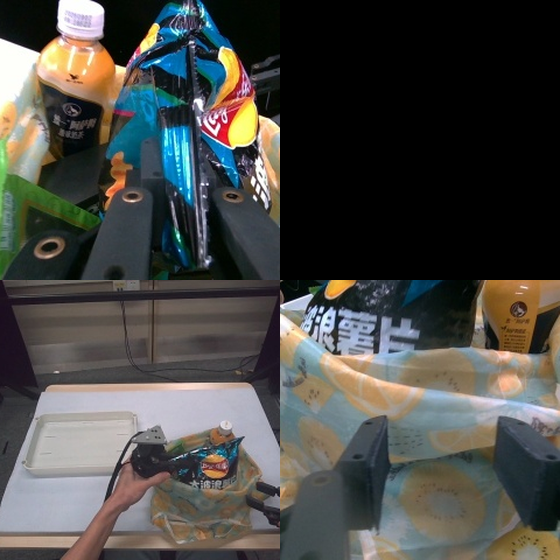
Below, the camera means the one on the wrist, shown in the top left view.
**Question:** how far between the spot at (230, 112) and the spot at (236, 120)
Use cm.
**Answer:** about 0.4 centimeters

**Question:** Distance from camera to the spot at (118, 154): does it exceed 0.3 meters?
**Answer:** no

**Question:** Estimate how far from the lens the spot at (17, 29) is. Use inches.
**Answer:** about 45.1 inches

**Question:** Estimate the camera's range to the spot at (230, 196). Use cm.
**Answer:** about 7.6 centimeters

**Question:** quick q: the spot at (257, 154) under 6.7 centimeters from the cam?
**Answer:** no

